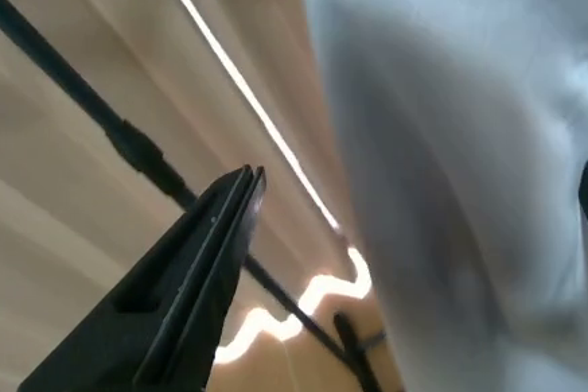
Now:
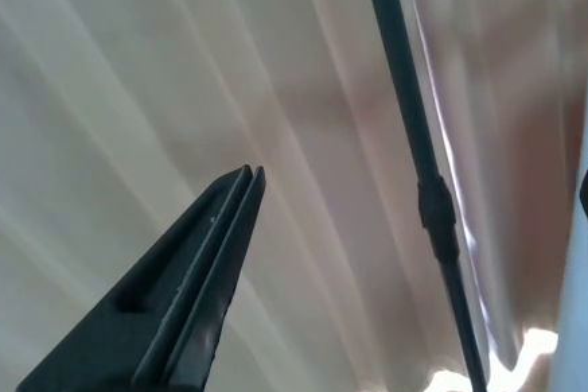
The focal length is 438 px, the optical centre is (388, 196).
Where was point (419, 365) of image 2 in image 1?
[288, 283]
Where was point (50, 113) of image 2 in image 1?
out of view
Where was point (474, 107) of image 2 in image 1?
[244, 38]
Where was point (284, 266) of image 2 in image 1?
[106, 217]
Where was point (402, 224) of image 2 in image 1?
[214, 161]
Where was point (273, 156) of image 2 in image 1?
[41, 117]
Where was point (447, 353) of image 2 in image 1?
[312, 268]
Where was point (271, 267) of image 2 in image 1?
[92, 221]
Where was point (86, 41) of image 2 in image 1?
out of view
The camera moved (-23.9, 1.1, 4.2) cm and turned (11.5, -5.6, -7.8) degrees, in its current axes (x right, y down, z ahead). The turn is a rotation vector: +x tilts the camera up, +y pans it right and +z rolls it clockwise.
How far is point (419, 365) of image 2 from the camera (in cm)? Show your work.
Same point in image 1: (288, 283)
Lens distortion: small
With the camera's turn undone = (288, 283) rotated by (-11.5, 5.6, 7.8) degrees = (310, 364)
Parallax in x = 310 - 419 = -109 px
Pixels from centre = 310 - 388 = -78 px
Depth = (focal length * move right - pixels from centre * move ahead) / parallax = (438 * (-23.9) - (-78) * 4.2) / (-109) = (-10468.2 - (-327.6)) / (-109) = -10140.6 / (-109) = 93.0 cm
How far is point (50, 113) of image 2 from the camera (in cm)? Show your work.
Same point in image 1: out of view, so can't triangulate
Estimated depth ≈ 50.1 cm
